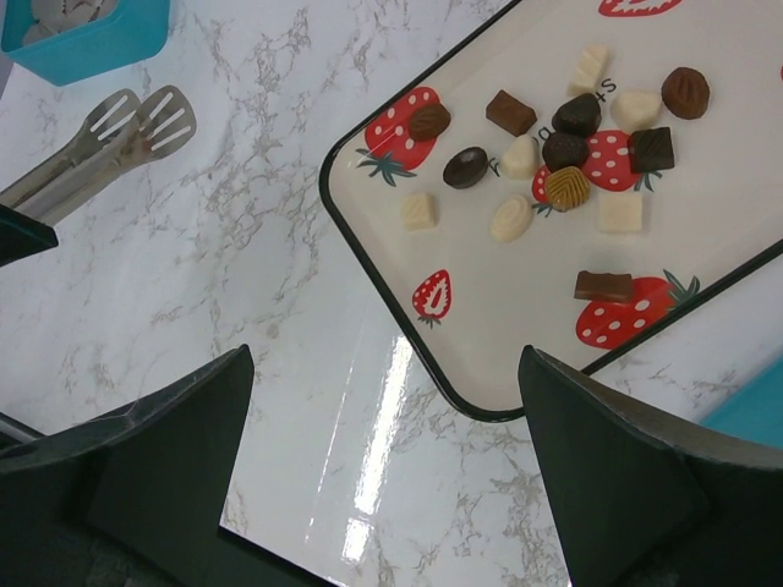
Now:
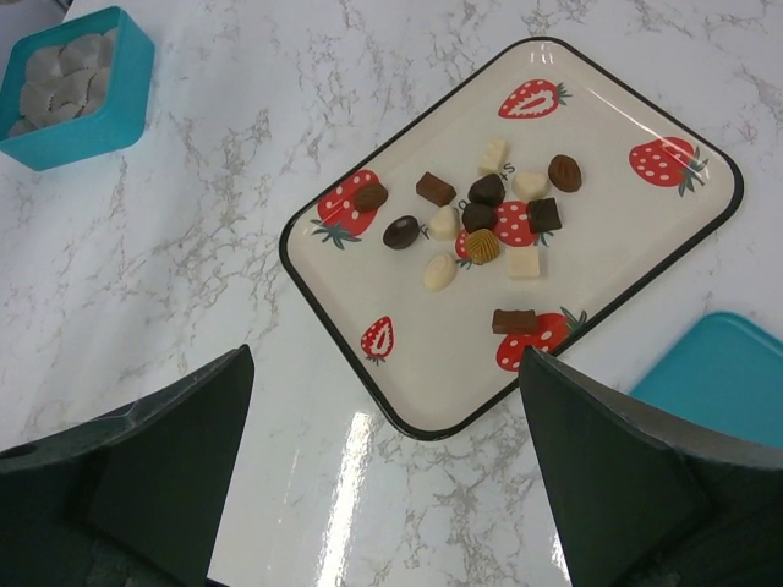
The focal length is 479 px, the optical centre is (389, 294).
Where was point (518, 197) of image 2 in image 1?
[618, 125]
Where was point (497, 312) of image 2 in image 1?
[582, 274]
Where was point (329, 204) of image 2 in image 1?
[379, 130]
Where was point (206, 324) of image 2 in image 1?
[239, 268]
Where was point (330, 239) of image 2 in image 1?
[379, 173]
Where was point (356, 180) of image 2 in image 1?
[412, 100]
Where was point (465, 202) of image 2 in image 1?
[548, 130]
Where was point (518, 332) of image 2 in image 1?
[606, 299]
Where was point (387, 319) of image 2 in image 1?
[444, 274]
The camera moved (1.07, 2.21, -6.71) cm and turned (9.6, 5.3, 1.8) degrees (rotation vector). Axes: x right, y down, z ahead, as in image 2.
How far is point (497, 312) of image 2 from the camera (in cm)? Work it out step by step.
Match in image 1: (582, 274)
Lens distortion: small
Corrected for the turn = (582, 274) rotated by (-9.6, -5.3, -1.8) degrees = (534, 349)
Parallax in x = 534 - 497 = 37 px
Pixels from centre = 534 - 389 = 145 px
Depth = (focal length * move right - pixels from centre * move ahead) / parallax = (479 * 1.07 - 145 * (-6.71)) / 37 = (512.53 - (-972.95)) / 37 = 1485.48 / 37 = 40.1 cm
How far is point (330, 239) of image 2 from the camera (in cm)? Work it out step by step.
Match in image 1: (379, 173)
Lens distortion: small
Corrected for the turn = (379, 173) rotated by (-9.6, -5.3, -1.8) degrees = (333, 256)
Parallax in y = 256 - 239 = 17 px
Pixels from centre = 256 - 294 = -38 px
Depth = (focal length * move down - pixels from centre * move ahead) / parallax = (479 * 2.21 - (-38) * (-6.71)) / 17 = (1058.59 - 254.98) / 17 = 803.61 / 17 = 47.3 cm
